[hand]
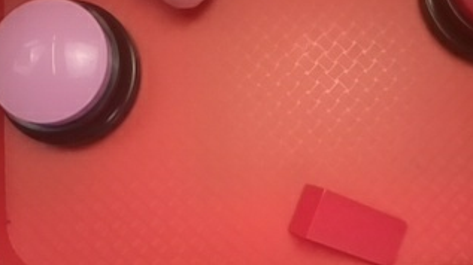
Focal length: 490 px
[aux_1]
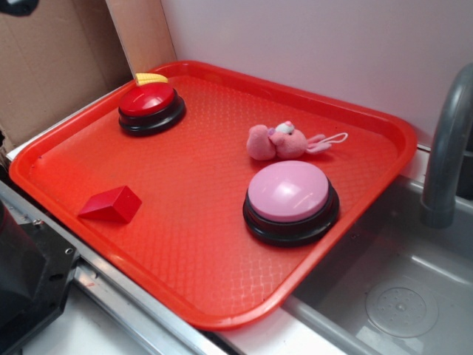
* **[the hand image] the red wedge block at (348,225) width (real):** 3.1 cm
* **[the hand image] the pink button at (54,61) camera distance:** 26.1 cm
